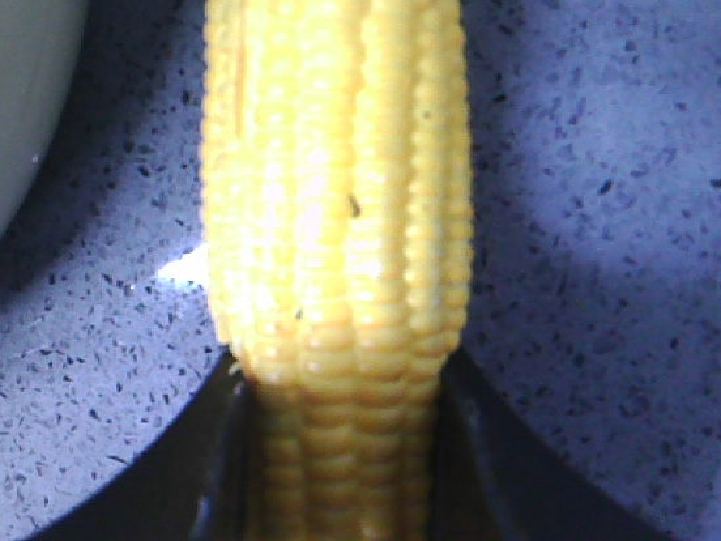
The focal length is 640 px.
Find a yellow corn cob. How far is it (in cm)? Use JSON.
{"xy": [338, 220], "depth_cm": 8.6}
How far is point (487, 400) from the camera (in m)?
0.089
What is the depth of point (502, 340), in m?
0.134
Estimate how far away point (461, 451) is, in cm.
8.2
